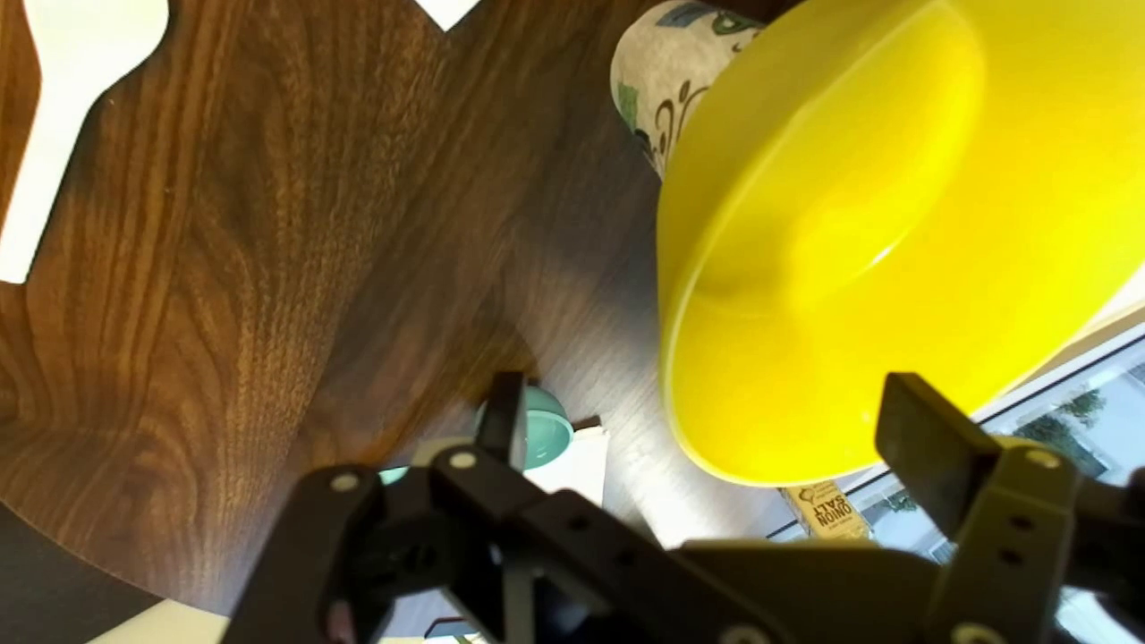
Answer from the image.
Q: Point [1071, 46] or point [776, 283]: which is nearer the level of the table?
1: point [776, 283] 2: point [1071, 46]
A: 1
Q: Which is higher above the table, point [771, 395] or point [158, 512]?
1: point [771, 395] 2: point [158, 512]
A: 1
